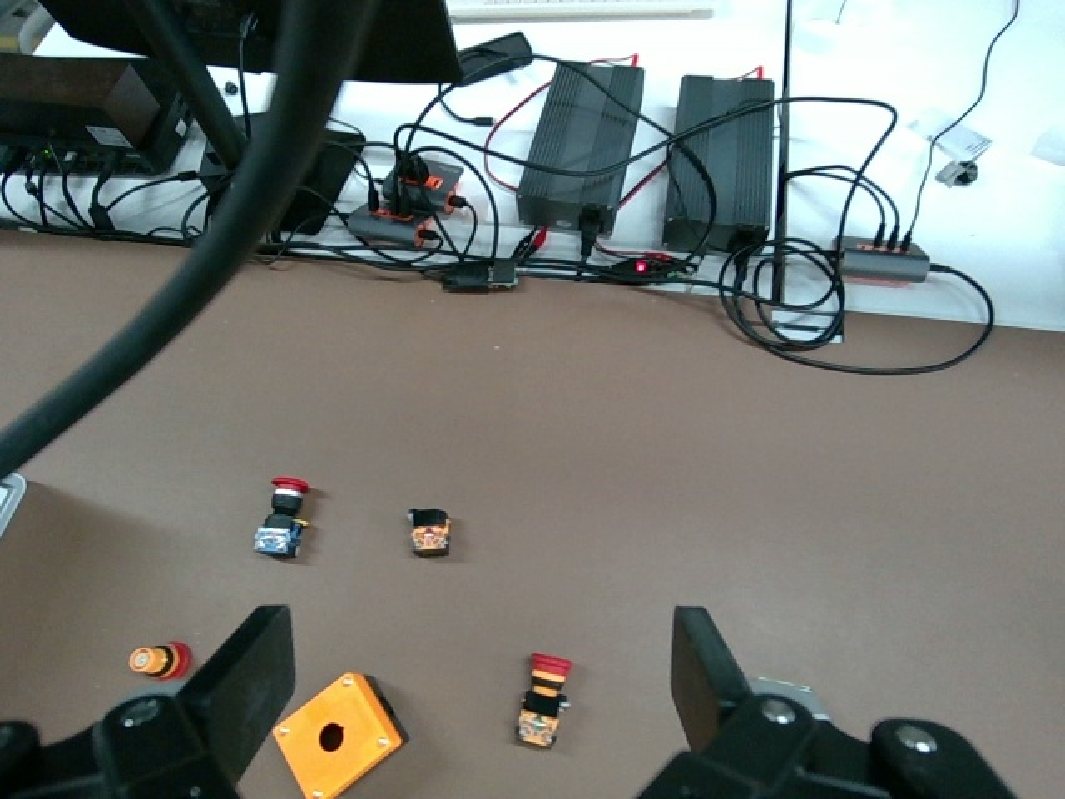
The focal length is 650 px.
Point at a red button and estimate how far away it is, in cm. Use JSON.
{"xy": [544, 699], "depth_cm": 56.2}
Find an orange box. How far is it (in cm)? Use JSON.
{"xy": [341, 738], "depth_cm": 53.6}
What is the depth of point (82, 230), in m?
0.865
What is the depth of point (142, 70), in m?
0.910
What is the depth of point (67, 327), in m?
0.809
